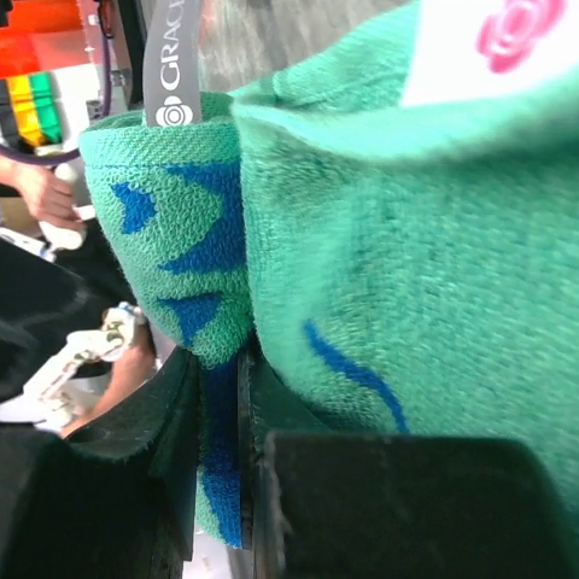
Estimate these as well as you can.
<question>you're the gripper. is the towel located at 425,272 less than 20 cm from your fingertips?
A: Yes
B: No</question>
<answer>A</answer>
